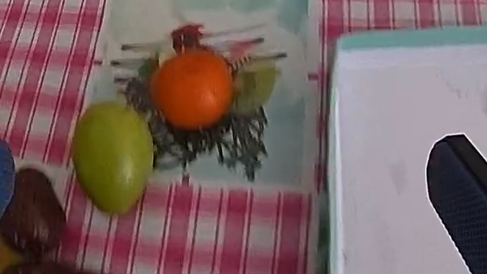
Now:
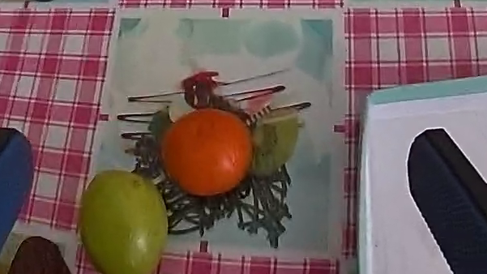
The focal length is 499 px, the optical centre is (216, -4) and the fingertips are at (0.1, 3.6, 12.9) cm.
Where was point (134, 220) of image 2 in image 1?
[122, 151]
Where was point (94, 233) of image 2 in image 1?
[85, 160]
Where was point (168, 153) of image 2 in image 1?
[156, 92]
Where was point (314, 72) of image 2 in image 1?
[291, 27]
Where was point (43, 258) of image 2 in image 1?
[35, 187]
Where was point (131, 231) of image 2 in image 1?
[119, 160]
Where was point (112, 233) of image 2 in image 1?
[101, 160]
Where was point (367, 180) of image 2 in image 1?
[337, 122]
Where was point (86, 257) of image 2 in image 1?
[75, 187]
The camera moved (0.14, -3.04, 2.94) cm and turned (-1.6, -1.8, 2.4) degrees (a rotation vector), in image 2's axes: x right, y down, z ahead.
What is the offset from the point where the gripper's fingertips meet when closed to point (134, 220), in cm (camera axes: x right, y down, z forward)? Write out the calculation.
Same point in image 1: (122, 151)
Lens distortion: too large to triangulate
Estimated depth ≈ 18.7 cm
Right of the camera ≈ -3.4 cm
Down from the camera ≈ 9.1 cm
Offset = (right, down, depth) − fingertips = (-3.4, 9.1, 18.7) − (0.1, 3.6, 12.9) = (-3.5, 5.5, 5.8) cm
Would the fingertips close on that exact spot? no
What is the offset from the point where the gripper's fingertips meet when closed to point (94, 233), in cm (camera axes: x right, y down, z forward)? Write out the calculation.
Same point in image 1: (85, 160)
Lens distortion: too large to triangulate
Estimated depth ≈ 18.8 cm
Right of the camera ≈ -5.1 cm
Down from the camera ≈ 9.9 cm
Offset = (right, down, depth) − fingertips = (-5.1, 9.9, 18.8) − (0.1, 3.6, 12.9) = (-5.2, 6.3, 5.9) cm
Would the fingertips close on that exact spot? no
